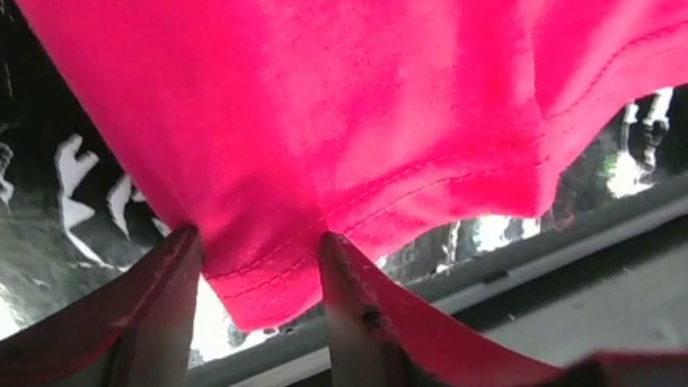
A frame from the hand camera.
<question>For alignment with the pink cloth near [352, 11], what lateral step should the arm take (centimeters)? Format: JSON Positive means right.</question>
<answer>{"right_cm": 2.0}</answer>
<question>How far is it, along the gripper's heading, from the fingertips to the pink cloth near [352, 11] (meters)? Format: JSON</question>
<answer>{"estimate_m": 0.025}</answer>
